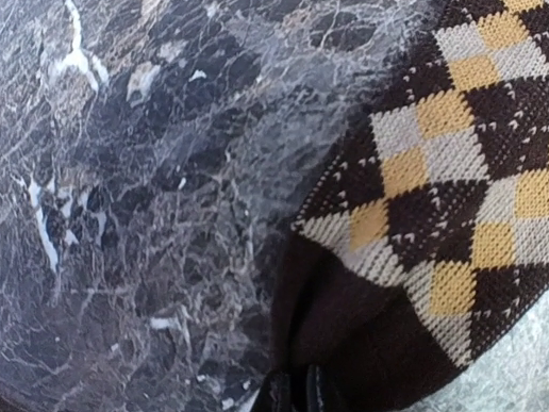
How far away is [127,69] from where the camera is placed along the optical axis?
0.120 metres

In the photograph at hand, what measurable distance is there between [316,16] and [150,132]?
6.6 cm

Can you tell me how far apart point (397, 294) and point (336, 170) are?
0.036m

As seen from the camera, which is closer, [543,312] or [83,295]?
[543,312]

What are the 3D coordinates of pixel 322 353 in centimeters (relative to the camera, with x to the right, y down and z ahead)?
(1.3, 4.1, 9.4)

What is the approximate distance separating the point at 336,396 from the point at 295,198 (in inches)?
2.13

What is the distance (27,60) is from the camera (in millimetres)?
137

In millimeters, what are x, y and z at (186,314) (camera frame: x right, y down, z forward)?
(-28, 34, 109)

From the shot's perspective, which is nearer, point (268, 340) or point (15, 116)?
point (268, 340)

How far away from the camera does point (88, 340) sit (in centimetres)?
11.9

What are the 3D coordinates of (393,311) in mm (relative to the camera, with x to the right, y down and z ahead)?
(31, 28, 90)

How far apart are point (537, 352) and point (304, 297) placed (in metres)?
0.073

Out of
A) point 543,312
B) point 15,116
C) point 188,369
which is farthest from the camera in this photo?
point 15,116

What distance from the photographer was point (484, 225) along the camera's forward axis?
85mm

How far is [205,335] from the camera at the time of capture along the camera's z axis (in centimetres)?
10.8

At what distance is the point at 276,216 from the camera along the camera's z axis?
0.104 m

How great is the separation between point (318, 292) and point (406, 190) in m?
0.035

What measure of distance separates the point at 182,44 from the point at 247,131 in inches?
1.64

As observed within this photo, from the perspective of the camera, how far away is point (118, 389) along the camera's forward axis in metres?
0.116

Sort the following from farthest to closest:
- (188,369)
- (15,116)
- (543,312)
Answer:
(15,116)
(188,369)
(543,312)

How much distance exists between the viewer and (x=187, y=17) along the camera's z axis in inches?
4.52

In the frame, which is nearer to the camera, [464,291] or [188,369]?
[464,291]

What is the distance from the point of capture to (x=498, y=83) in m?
0.085
